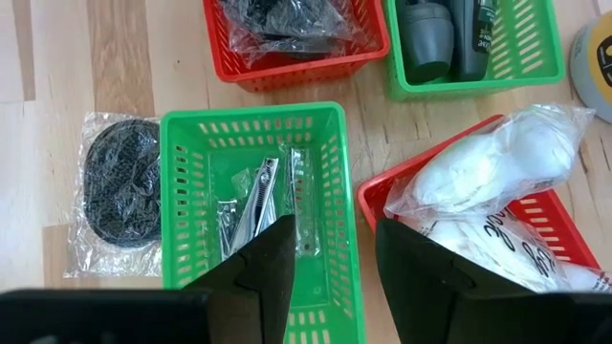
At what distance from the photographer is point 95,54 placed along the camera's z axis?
24.9 centimetres

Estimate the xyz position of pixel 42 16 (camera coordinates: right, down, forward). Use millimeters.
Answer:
(-214, -128, 251)

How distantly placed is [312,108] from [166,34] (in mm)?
152

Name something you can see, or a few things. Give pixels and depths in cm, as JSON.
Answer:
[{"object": "red basket", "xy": [555, 215], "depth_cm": 19.3}]

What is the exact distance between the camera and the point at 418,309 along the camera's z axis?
0.07m

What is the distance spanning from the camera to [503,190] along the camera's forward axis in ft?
0.50

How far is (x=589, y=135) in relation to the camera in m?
0.26

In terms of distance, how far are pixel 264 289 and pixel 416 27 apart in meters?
0.22

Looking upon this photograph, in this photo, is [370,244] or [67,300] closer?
[67,300]

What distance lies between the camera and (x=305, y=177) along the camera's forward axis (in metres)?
0.24

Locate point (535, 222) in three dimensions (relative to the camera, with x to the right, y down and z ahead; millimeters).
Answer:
(154, 33, 206)

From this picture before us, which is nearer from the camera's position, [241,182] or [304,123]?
[304,123]

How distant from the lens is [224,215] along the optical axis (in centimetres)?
22.6

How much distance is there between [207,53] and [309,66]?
0.10 meters

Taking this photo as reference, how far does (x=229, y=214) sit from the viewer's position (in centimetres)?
22.6

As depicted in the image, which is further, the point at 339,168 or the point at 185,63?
the point at 185,63

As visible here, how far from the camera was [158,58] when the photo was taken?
251 millimetres

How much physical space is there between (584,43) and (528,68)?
0.08 meters
